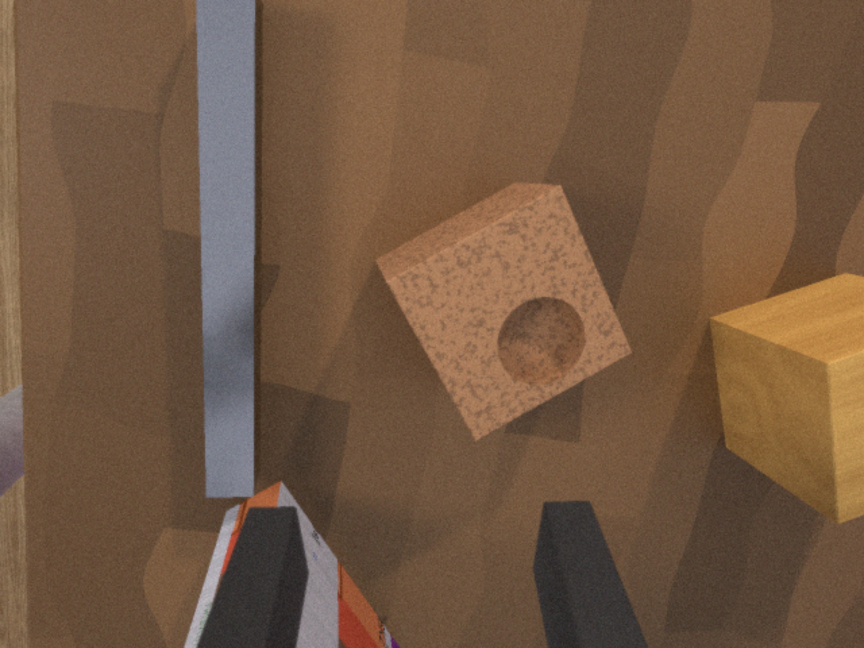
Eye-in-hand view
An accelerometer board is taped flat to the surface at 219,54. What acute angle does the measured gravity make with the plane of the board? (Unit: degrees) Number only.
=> 90
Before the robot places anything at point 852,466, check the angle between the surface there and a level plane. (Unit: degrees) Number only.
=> 0
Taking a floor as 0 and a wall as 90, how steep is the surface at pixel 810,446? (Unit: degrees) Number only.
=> 90
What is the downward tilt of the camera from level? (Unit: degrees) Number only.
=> 72
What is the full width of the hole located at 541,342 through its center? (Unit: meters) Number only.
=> 0.031
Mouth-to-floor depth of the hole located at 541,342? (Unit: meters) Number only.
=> 0.009
